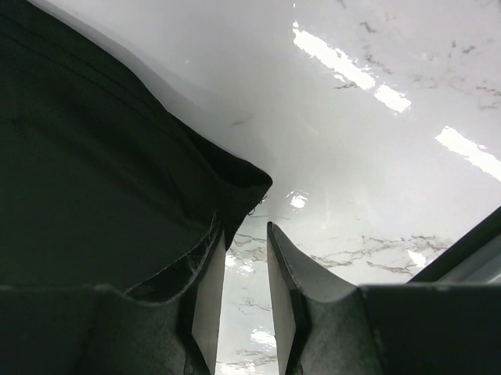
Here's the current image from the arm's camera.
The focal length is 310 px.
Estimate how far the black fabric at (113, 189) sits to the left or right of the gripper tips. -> Left: 0.06 m.
